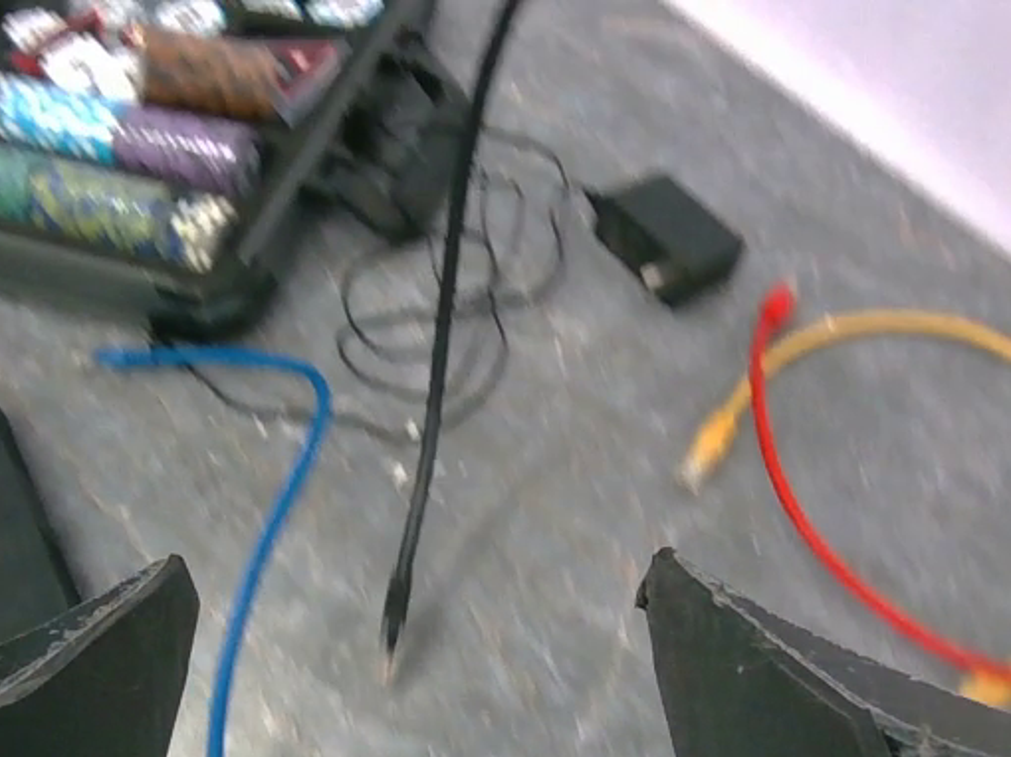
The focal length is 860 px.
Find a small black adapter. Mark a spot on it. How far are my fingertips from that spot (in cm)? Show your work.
Where the fingertips would meet: at (418, 575), depth ≈ 15.0 cm
Small black adapter: at (663, 234), depth ≈ 45.0 cm
Ahead = object depth - fingertip depth = 45.0 - 15.0 = 30.0 cm
Right of the fingertips ≈ 12.5 cm
Down from the fingertips ≈ -14.5 cm
Straight-line distance = √(ahead² + right² + down²) = √(30.0² + 12.5² + (-14.5)²) = 35.6 cm
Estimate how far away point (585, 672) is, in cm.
35.8
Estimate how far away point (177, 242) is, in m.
0.41
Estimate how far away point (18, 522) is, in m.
0.36
